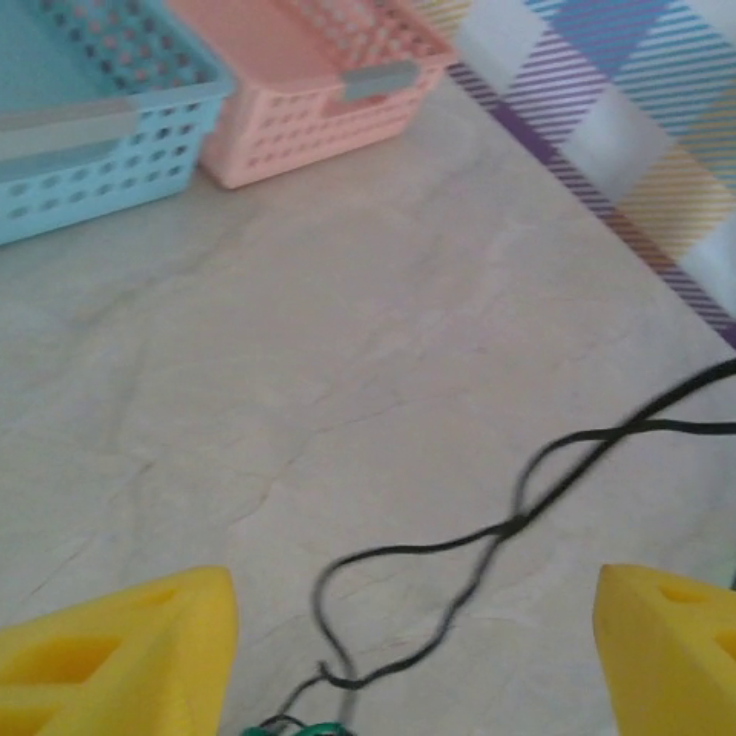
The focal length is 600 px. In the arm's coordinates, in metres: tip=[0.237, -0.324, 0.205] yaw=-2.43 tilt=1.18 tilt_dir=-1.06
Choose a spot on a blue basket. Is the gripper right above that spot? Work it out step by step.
Blue basket: pixel (83, 85)
Where the gripper would land: below the picture
Error right in the picture ≈ -0.147 m
Error up in the picture ≈ 0.344 m
Picture right, in the arm's axes = (cos(yaw), sin(yaw)) = (cos(-2.43), sin(-2.43)) = (-0.757, -0.653)
Picture up, in the arm's axes = (-sin(yaw), cos(yaw)) = (0.653, -0.757)
Move = error right × picture right + error up × picture up = -0.147 × (-0.757, -0.653) + 0.344 × (0.653, -0.757) = (0.336, -0.164) m
New position = tip + move = (0.237, -0.324) + (0.336, -0.164) = (0.573, -0.488) m
Length of the move = √(0.336² + (-0.164)²) = 0.374 m
Lined up (within 0.02 m)? 0.374 ≥ 0.02, so no
